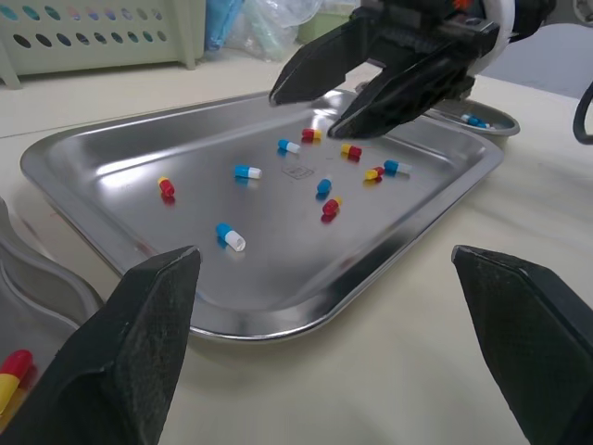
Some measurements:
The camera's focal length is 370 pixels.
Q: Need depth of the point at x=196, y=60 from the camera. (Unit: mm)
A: 525 millimetres.
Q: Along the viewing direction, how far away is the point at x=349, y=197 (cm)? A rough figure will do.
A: 25 centimetres.
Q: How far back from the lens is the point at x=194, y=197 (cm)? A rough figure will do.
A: 23 centimetres.
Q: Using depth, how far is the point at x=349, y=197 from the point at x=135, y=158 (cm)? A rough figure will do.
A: 15 centimetres.
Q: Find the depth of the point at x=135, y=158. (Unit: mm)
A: 258 millimetres.
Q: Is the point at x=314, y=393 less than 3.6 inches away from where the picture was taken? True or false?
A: False.
